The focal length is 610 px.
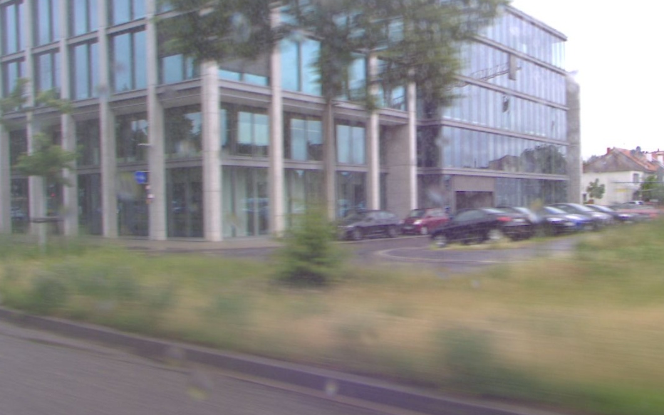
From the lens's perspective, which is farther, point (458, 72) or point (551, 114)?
point (551, 114)

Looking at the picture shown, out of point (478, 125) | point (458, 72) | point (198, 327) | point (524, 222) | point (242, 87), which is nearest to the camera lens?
point (198, 327)

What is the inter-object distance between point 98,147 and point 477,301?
38.8 meters

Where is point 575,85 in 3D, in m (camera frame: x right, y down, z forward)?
(25.87, -12.51, 62.70)

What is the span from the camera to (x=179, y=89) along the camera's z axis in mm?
31410

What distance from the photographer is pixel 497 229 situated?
839 inches

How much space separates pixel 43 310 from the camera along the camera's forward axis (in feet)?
30.2

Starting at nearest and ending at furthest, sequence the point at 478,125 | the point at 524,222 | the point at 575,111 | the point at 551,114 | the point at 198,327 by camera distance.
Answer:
the point at 198,327
the point at 524,222
the point at 478,125
the point at 551,114
the point at 575,111

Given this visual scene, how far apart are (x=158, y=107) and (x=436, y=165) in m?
23.7

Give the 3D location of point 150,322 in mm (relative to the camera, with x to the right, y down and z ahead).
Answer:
(-2138, 1315, 7685)

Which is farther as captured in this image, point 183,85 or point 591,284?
point 183,85

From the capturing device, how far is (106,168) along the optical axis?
115ft

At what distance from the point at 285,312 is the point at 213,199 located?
2271 cm

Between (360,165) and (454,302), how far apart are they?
31.7 meters

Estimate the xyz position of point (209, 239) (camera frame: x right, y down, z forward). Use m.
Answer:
(-5.66, 1.42, 30.04)

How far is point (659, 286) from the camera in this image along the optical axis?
8.95 m

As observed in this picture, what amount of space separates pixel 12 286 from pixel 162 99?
23.3 meters

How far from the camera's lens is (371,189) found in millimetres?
38277

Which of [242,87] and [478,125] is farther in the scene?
[478,125]

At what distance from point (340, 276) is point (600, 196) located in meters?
73.1

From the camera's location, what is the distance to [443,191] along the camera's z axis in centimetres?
4427

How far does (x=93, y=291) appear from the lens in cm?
909

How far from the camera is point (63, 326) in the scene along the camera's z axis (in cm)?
853
